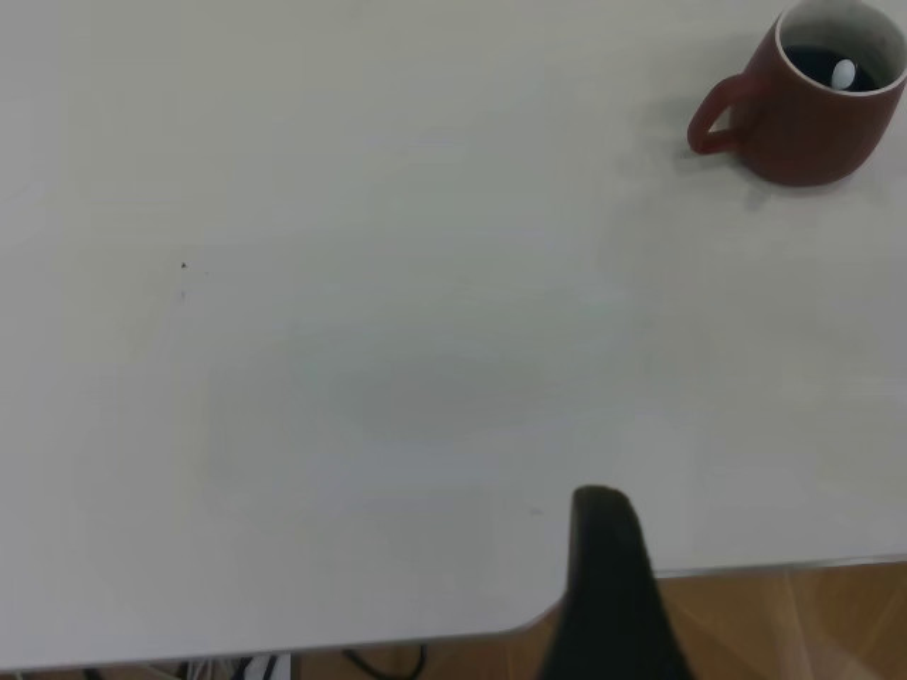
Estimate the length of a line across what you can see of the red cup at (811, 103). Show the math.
True size: about 10.0 cm
Endpoints: (755, 51), (869, 156)
Size in pixels = sqrt((869 - 755)^2 + (156 - 51)^2) = 155 px
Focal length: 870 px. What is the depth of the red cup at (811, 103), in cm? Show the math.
Depth = focal length * true size / size in pixels = 870 * 10.0 / 155 = 56.1 cm
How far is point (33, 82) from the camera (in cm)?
61.2
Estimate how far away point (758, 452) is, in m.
0.493
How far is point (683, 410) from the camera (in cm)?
50.4
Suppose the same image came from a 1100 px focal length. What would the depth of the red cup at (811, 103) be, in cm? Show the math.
Depth = focal length * true size / size in pixels = 1100 * 10.0 / 155 = 71.0 cm
